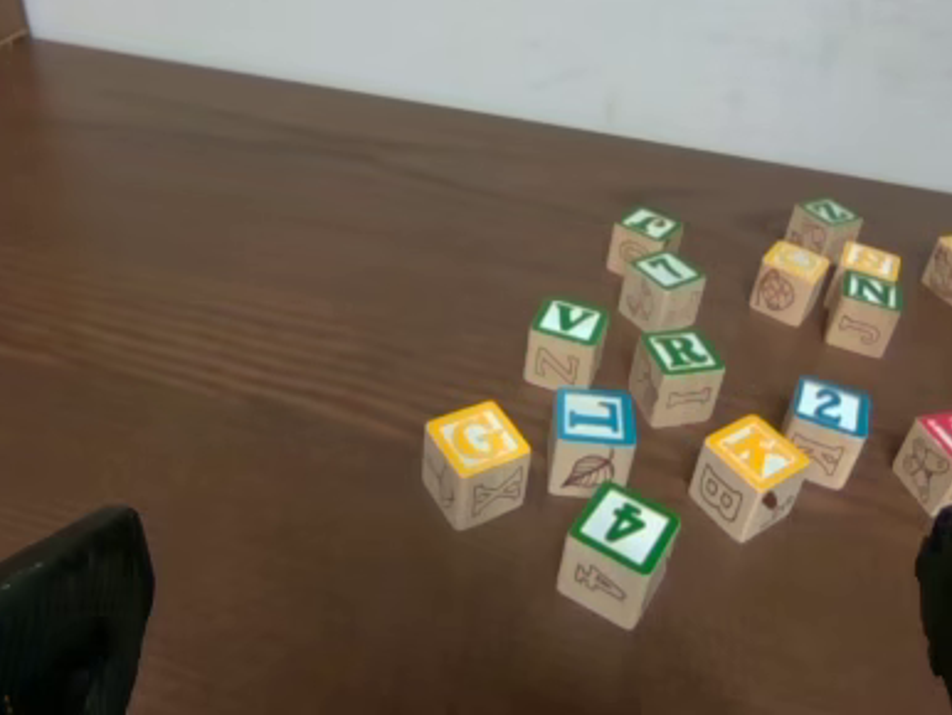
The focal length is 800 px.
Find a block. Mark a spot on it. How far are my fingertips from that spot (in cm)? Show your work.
Where the fingertips would meet: pixel (520, 555), depth ≈ 9.5 cm
Block: pixel (477, 447), depth ≈ 28.9 cm
Ahead = object depth − fingertip depth = 28.9 − 9.5 = 19.4 cm
Right of the fingertips ≈ -1.8 cm
Down from the fingertips ≈ 3.0 cm
Distance = √(ahead² + right² + down²) = √(19.4² + (-1.8)² + 3.0²) = 19.7 cm
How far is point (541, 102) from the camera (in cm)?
61.3
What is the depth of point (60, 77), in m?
0.60
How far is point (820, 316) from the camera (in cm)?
43.6
